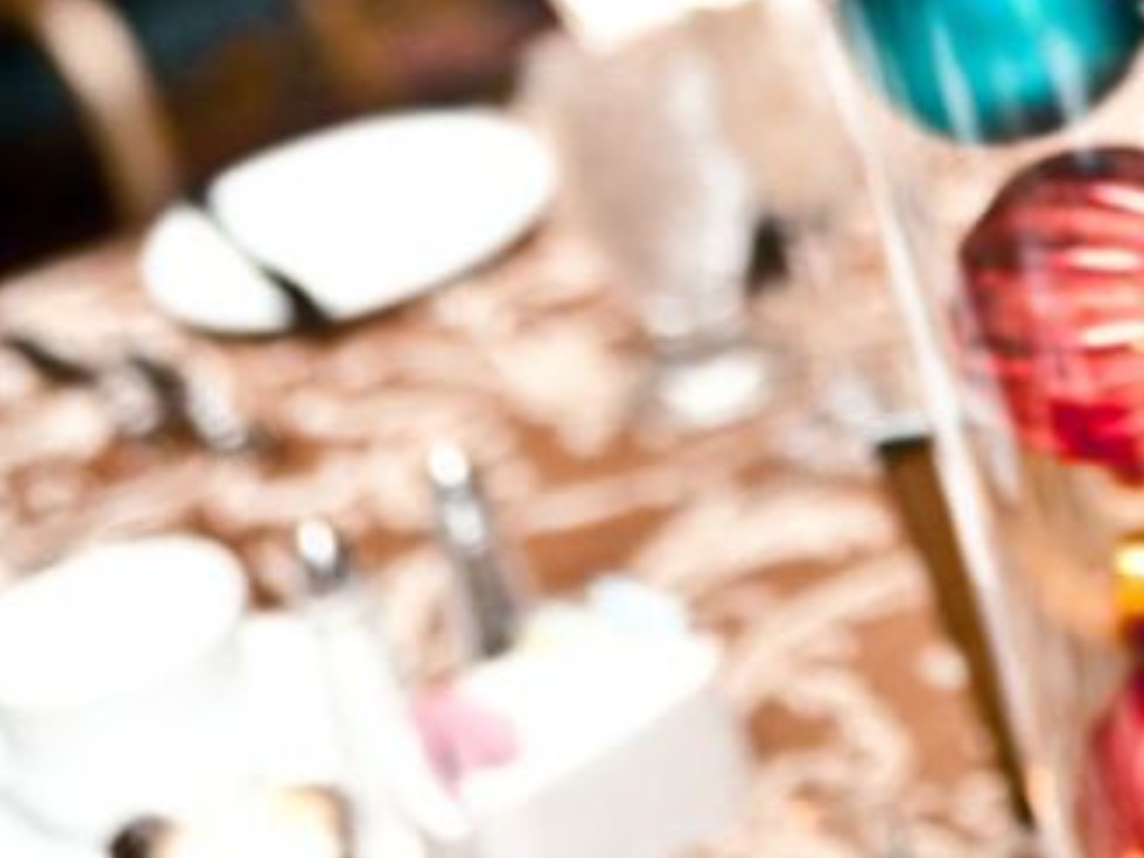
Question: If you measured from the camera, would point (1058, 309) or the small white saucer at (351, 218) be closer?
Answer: Point (1058, 309).

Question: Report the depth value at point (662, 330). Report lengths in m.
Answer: 2.05 metres.

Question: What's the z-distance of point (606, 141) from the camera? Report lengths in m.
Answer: 1.99 metres.

